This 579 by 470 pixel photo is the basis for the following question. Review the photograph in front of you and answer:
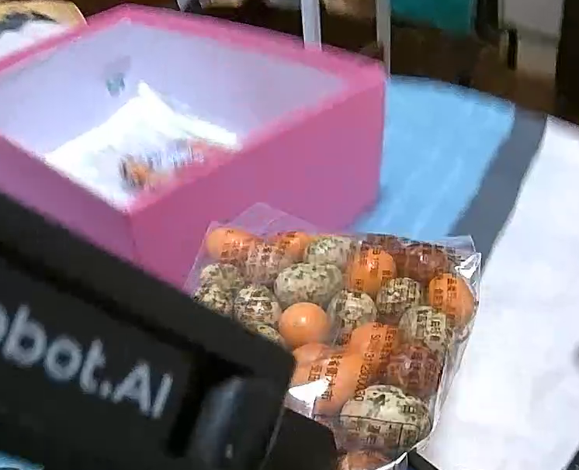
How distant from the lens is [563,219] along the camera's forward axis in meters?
0.39

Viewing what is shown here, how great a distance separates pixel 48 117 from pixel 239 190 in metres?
0.29

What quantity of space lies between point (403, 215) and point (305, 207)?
87 millimetres

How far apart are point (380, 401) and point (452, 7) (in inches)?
60.09

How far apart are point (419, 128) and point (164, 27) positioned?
0.24m

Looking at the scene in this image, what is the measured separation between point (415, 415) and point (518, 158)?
1.255 ft

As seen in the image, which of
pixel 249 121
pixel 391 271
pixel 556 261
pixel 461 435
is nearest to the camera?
pixel 391 271

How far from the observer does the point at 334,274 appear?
0.17m

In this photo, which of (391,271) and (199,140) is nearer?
(391,271)

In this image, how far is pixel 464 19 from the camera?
1.48m

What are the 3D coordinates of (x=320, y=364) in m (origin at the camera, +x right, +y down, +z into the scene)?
(0.008, 0.032, 0.141)

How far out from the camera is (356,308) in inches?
6.19

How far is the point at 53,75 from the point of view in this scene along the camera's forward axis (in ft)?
1.58

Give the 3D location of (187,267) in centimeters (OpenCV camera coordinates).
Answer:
(-5.3, 1.7, 29.9)

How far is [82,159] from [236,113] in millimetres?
149

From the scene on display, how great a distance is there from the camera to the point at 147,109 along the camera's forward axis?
529 millimetres

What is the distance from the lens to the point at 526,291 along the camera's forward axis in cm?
33.8

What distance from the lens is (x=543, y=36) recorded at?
5.078 feet

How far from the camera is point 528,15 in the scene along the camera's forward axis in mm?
1536

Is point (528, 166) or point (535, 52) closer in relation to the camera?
point (528, 166)

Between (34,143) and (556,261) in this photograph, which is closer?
(556,261)

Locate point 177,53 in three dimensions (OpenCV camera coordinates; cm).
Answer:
(-9.0, -15.4, 46.1)

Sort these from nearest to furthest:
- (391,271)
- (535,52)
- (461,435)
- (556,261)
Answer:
(391,271) < (461,435) < (556,261) < (535,52)
